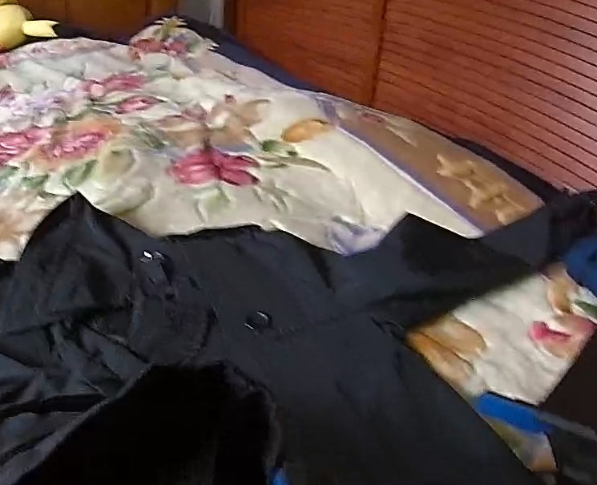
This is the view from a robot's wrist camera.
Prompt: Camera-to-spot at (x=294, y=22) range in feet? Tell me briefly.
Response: 4.4 ft or so.

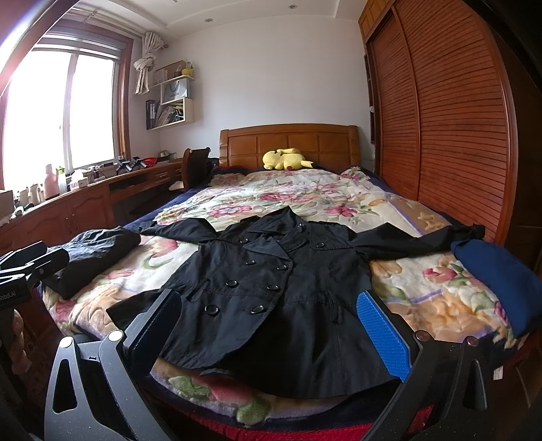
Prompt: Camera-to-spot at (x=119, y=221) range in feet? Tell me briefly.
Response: 4.4 ft or so.

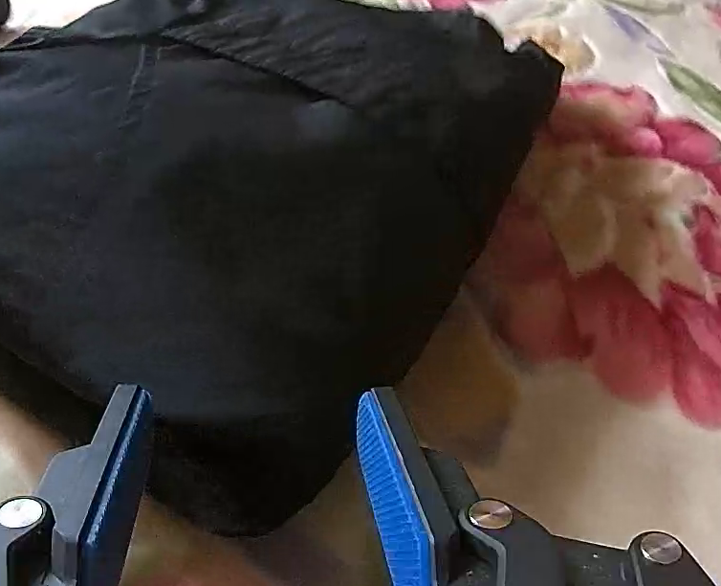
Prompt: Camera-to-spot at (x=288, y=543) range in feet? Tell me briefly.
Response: 0.6 ft or so.

